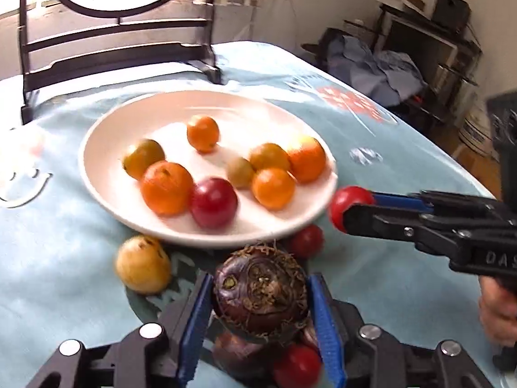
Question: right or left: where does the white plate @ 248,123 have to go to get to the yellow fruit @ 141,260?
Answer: left

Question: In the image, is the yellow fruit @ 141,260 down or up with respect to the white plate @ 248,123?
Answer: down

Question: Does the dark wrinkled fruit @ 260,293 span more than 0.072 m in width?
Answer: no

